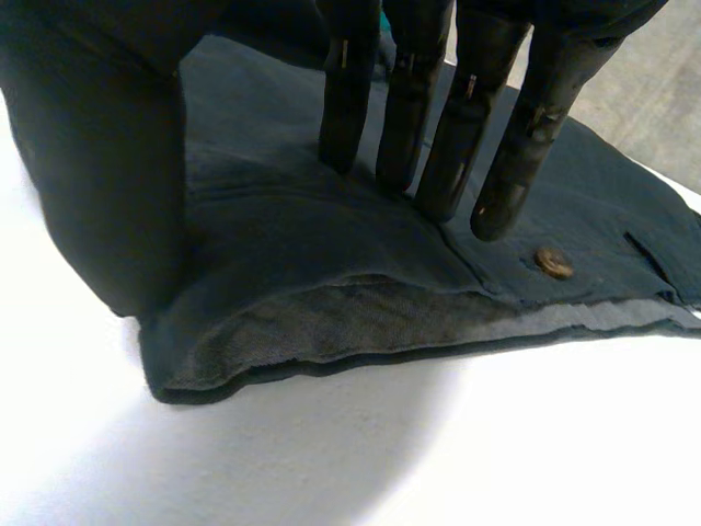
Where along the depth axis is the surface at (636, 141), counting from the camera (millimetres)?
599 mm

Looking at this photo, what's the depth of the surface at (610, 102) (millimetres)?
611 mm

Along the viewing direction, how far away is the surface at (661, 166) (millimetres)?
586 mm

